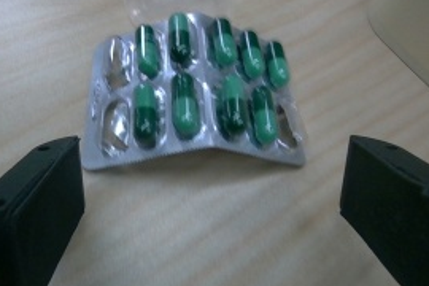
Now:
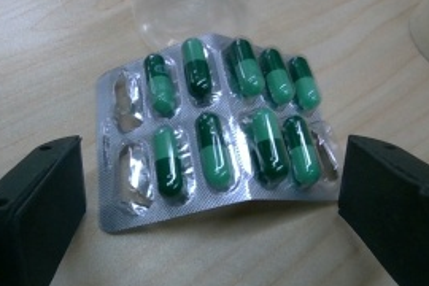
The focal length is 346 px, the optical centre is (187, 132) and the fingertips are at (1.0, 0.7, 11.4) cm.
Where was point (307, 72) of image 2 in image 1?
[280, 54]
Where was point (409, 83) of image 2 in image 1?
[364, 58]
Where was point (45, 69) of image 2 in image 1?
[43, 37]
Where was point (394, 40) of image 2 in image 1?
[354, 23]
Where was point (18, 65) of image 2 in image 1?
[18, 33]
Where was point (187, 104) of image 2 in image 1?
[168, 68]
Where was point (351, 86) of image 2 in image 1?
[314, 60]
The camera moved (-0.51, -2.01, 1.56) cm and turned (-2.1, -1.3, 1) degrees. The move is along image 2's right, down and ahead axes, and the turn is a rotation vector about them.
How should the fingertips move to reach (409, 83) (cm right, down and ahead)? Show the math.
Match in image 1: (364, 58)
Lens distortion: small
With the camera's turn undone = (364, 58) rotated by (2.1, 1.3, -1) degrees = (374, 40)
Parallax in y = 40 - 83 = -43 px
Pixels from centre = 40 - 132 = -92 px
Depth = (focal length * move down - pixels from centre * move ahead) / parallax = (346 * (-2.01) - (-92) * 1.56) / (-43) = (-695.46 - (-143.52)) / (-43) = -551.94 / (-43) = 12.8 cm
Right of the camera = (x - centre x) * depth / focal length = (409 - 187) * 12.8 / 346 = 8.2 cm
Down from the camera = (y - centre y) * depth / focal length = (83 - 132) * 12.8 / 346 = -1.8 cm
From the fingertips = (right, down, depth) - fingertips = (8.2, -1.8, 12.8) - (1.0, 0.7, 11.4) = (7.2, -2.5, 1.4) cm
Would closing now pinch that exact spot? no
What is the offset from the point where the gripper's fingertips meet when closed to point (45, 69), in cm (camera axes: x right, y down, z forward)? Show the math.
Match in image 1: (43, 37)
Lens distortion: small
With the camera's turn undone = (43, 37) rotated by (2.1, 1.3, -1) degrees = (49, 27)
Parallax in y = 27 - 69 = -42 px
Pixels from centre = 27 - 132 = -105 px
Depth = (focal length * move down - pixels from centre * move ahead) / parallax = (346 * (-2.01) - (-105) * 1.56) / (-42) = (-695.46 - (-163.8)) / (-42) = -531.66 / (-42) = 12.7 cm
Right of the camera = (x - centre x) * depth / focal length = (45 - 187) * 12.7 / 346 = -5.2 cm
Down from the camera = (y - centre y) * depth / focal length = (69 - 132) * 12.7 / 346 = -2.3 cm
From the fingertips = (right, down, depth) - fingertips = (-5.2, -2.3, 12.7) - (1.0, 0.7, 11.4) = (-6.2, -3.0, 1.3) cm
Would closing now pinch that exact spot? no
